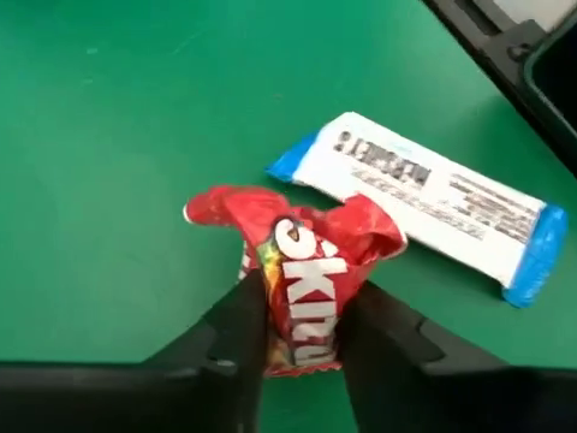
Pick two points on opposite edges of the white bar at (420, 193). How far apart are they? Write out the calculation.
Physical size ≈ 8.2 cm
Opposite edges: (313, 136), (553, 265)
Size in the image = √((553 - 313)² + (265 - 136)²) = 272 px
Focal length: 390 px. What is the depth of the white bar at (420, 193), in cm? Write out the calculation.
Depth = focal length · physical size / size in the image = 390 · 8.2 / 272 = 11.8 cm
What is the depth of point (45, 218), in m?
0.14
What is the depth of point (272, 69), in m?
0.15
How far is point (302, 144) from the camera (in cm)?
12.8
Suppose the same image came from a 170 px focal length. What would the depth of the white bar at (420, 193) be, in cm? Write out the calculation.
Depth = focal length · physical size / size in the image = 170 · 8.2 / 272 = 5.1 cm
